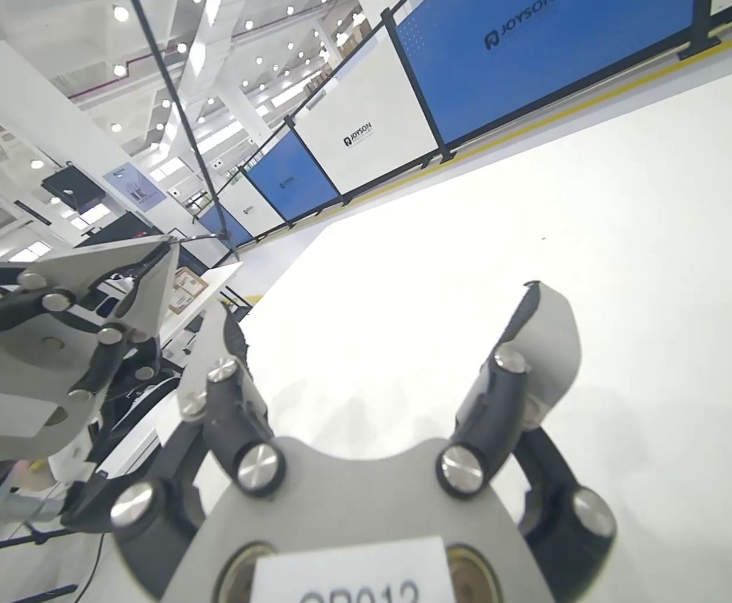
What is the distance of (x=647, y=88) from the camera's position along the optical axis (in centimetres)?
125.2

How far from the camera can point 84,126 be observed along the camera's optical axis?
3886 mm

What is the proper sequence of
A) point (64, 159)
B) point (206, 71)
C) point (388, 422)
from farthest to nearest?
point (206, 71), point (64, 159), point (388, 422)

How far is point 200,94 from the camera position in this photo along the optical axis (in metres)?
5.255

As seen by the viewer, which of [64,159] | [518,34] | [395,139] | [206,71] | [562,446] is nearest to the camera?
[562,446]

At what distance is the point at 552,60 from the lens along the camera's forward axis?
1517 mm

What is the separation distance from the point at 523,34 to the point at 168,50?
668.3 centimetres

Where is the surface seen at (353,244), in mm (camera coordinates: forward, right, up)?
(522, -20, 118)

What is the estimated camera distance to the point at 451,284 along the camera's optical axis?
28.5 centimetres

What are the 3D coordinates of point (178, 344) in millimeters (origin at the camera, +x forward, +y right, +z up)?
(2651, -1845, -407)

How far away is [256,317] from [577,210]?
54.2 centimetres

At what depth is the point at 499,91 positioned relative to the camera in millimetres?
1744

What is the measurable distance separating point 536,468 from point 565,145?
424mm

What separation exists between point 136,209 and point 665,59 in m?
6.306

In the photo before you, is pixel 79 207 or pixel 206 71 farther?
pixel 206 71

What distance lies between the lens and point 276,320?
482mm

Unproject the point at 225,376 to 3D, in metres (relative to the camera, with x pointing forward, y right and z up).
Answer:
(0.081, -0.042, -0.022)

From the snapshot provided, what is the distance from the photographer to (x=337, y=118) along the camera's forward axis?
2.414 meters

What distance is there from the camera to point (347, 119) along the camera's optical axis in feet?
7.817

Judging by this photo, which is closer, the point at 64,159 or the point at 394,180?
the point at 394,180

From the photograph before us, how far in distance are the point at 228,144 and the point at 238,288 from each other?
4092 mm

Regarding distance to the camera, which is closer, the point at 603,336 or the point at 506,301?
the point at 603,336

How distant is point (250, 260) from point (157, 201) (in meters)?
2.339
